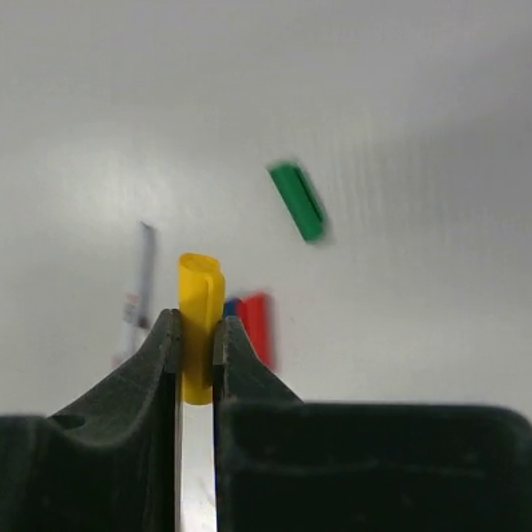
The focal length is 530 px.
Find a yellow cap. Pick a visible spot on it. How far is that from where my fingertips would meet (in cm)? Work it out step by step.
Where the fingertips would meet: pixel (217, 321), depth: about 14.9 cm
Yellow cap: pixel (199, 282), depth: about 13.5 cm
Ahead = object depth - fingertip depth = 13.5 - 14.9 = -1.4 cm
Right of the fingertips: about -0.4 cm
Down from the fingertips: about -1.2 cm
Distance = sqrt(ahead^2 + right^2 + down^2) = sqrt((-1.4)^2 + (-0.4)^2 + (-1.2)^2) = 1.9 cm
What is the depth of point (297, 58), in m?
0.27
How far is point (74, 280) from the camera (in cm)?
30.3
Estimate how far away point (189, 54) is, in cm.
28.9
